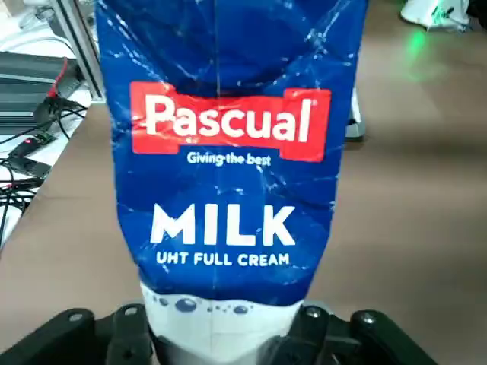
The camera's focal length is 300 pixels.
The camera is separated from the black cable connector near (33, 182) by 57.7 centimeters.
